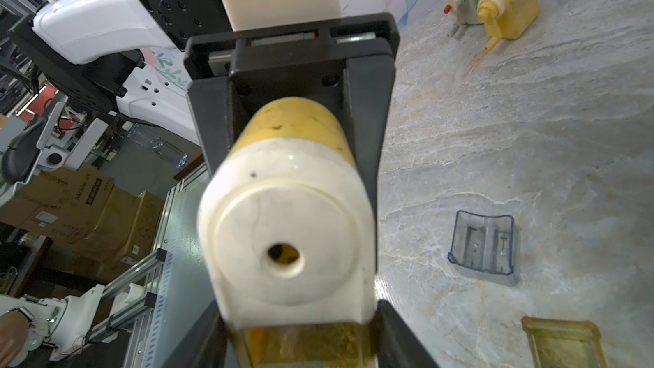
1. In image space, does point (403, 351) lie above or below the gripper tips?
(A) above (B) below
B
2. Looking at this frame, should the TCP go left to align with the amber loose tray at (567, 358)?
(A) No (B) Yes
A
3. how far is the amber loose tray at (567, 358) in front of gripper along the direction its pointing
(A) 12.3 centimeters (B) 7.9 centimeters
B
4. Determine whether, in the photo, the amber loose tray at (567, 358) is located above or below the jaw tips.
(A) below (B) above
A
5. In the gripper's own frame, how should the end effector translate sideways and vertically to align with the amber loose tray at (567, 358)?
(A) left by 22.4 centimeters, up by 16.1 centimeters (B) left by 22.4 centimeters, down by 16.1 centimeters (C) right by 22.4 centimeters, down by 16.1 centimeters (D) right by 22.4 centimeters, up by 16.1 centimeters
C
